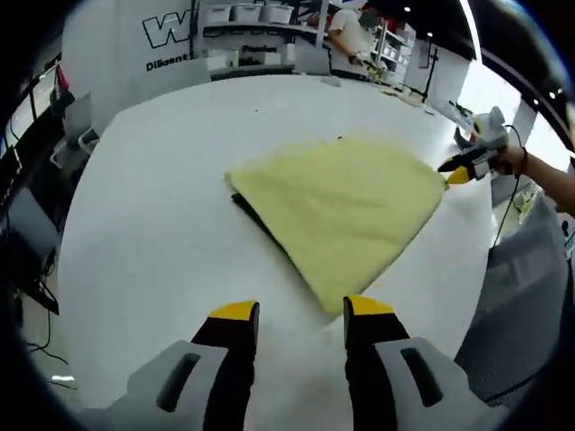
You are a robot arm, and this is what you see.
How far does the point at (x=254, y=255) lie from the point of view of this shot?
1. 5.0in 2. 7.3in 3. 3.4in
2

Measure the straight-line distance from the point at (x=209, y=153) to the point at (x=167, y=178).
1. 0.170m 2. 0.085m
2

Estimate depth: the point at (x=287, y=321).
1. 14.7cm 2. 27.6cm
1

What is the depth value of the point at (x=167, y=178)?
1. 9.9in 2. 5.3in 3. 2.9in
1

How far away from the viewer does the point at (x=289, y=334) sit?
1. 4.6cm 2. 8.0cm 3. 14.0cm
3

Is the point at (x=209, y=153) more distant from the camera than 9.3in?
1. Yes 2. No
1

